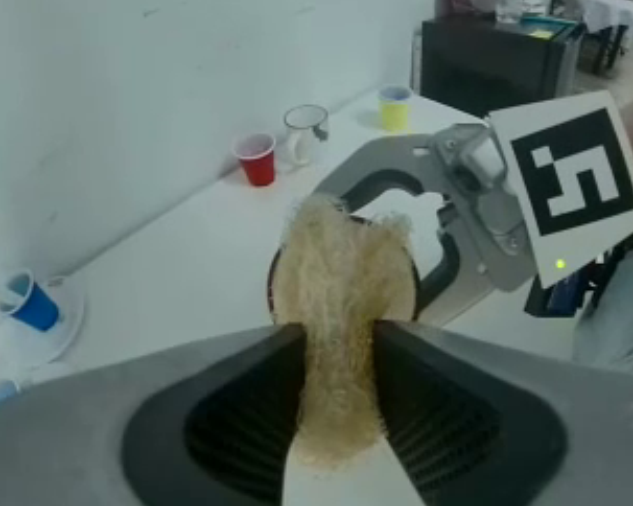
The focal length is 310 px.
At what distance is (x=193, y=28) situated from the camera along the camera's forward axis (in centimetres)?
38.3

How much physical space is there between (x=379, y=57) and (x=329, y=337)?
0.781 metres

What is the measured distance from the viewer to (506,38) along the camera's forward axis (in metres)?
0.572

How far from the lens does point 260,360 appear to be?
87 mm

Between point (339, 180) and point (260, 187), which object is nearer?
point (339, 180)

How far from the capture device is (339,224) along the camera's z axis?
0.117 meters

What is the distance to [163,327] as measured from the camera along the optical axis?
1.374 ft

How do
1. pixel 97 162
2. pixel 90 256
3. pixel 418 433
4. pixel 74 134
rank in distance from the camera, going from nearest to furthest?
pixel 418 433
pixel 74 134
pixel 97 162
pixel 90 256

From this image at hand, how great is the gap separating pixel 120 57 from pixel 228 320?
390 mm

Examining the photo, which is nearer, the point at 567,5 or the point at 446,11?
the point at 446,11

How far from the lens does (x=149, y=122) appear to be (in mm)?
436

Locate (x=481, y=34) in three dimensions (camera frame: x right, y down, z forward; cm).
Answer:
(42.0, -53.5, 60.7)

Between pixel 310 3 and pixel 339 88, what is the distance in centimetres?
21.4

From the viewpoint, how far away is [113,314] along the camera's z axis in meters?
0.434

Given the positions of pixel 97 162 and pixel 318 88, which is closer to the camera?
pixel 97 162

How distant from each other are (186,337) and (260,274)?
5.04 inches

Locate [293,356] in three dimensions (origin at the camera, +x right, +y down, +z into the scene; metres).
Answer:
(-0.008, 0.034, 0.104)

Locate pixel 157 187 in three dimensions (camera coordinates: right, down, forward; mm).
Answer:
(-277, -104, 513)

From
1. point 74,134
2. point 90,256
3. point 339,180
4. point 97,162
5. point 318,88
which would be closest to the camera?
point 339,180

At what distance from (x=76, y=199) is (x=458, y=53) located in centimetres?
92.6

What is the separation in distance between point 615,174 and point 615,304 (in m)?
0.201

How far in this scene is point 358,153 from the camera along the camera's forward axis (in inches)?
7.63

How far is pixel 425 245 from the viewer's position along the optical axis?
441 mm
